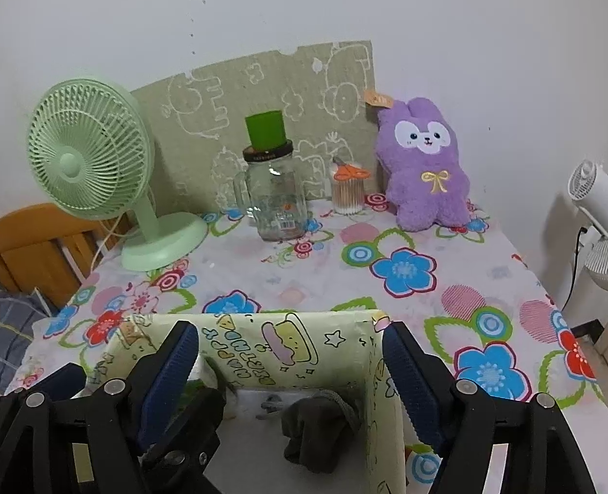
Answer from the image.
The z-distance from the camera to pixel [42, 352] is 29 centimetres.
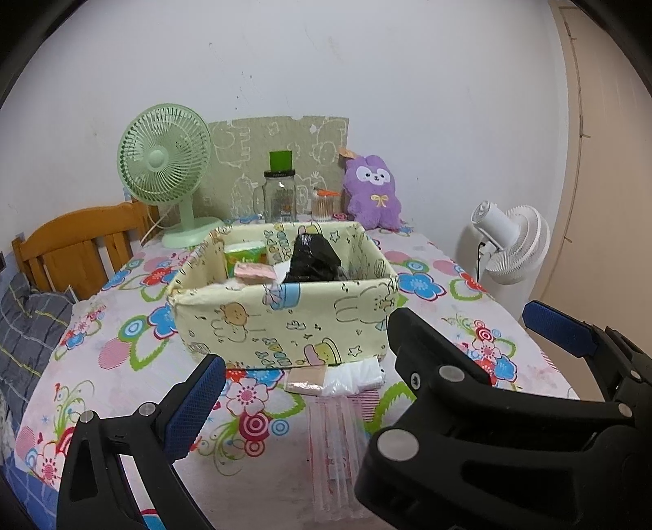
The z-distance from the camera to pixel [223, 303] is 18 centimetres.
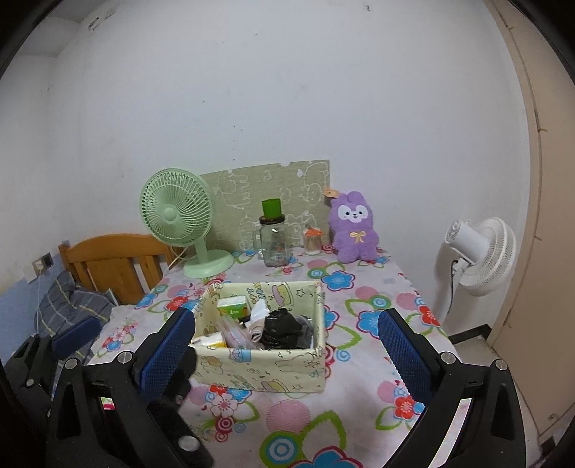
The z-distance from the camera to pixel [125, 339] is 37 centimetres.
